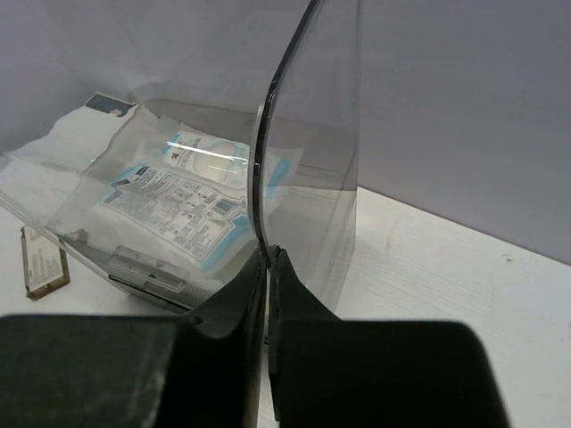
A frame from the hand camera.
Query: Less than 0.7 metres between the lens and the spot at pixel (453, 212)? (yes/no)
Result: Yes
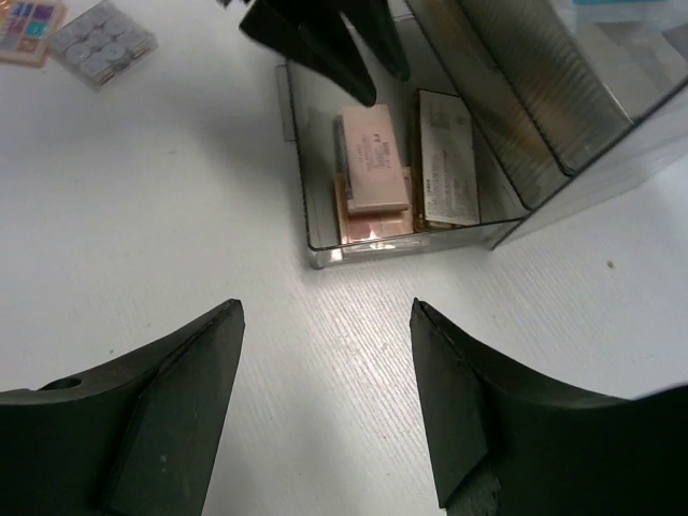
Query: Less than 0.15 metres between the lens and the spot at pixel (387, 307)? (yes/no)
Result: No
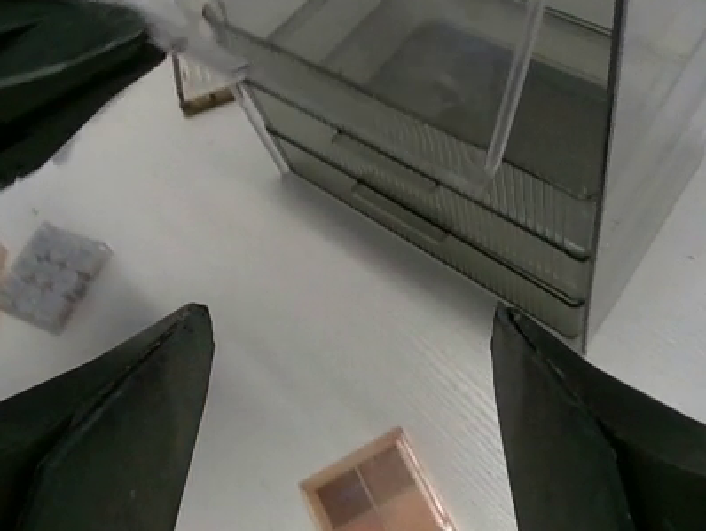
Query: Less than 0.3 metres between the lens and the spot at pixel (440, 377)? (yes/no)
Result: No
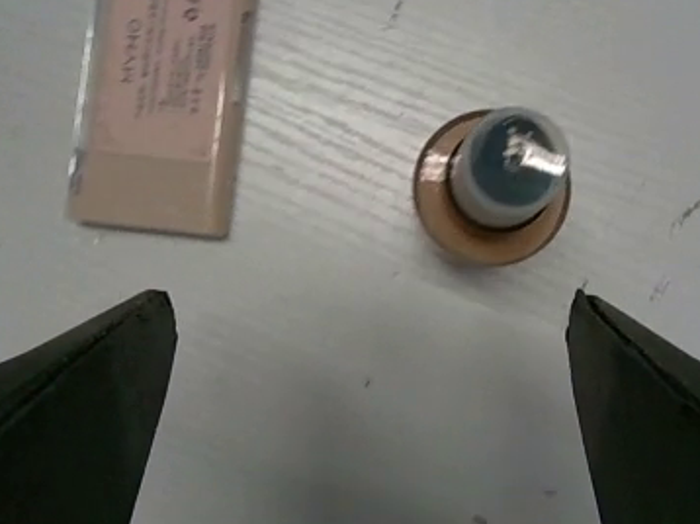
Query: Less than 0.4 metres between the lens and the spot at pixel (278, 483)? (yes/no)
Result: Yes
